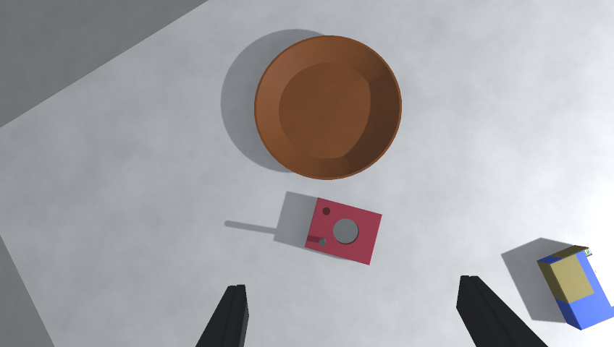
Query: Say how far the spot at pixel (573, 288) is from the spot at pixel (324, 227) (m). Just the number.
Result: 0.247
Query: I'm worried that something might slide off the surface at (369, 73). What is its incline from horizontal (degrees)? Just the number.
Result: 33
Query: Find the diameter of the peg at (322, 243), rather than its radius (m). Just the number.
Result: 0.006
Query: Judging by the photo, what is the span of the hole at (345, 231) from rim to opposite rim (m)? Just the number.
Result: 0.027
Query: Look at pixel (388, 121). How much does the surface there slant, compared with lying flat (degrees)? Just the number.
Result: 34
